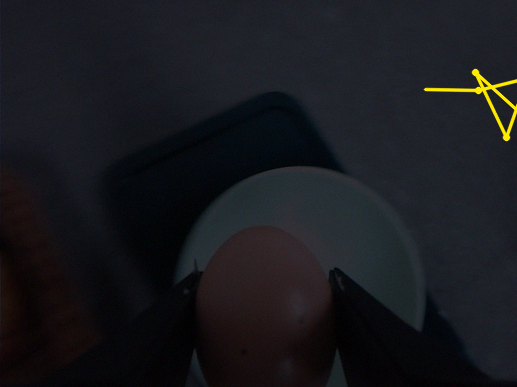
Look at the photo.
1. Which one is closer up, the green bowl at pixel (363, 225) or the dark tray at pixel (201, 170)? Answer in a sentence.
The green bowl at pixel (363, 225) and the dark tray at pixel (201, 170) differ in depth, and the closer of them is the green bowl.
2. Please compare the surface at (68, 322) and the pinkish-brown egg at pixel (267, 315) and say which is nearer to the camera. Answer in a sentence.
In this photo, of the surface at (68, 322) and the pinkish-brown egg at pixel (267, 315), the one closer to the camera is the pinkish-brown egg at pixel (267, 315).
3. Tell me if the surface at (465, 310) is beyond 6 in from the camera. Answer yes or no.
yes
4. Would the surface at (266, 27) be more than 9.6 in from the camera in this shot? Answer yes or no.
yes
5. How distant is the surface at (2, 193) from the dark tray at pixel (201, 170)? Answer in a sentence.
Going straight from the dark tray at pixel (201, 170) to the surface at (2, 193) covers 4.8 in.
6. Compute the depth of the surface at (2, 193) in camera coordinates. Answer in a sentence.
The surface at (2, 193) lies at roughly 7.6 in from the camera.
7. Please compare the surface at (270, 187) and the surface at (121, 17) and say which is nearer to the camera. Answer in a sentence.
Between the surface at (121, 17) and the surface at (270, 187), the nearer to the camera turns out to be the surface at (270, 187).
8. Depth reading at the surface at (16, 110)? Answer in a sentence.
The depth at the surface at (16, 110) is 10.8 in.
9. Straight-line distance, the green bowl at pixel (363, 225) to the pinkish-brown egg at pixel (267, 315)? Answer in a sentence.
The straight-line distance between the green bowl at pixel (363, 225) and the pinkish-brown egg at pixel (267, 315) is 6.2 in.
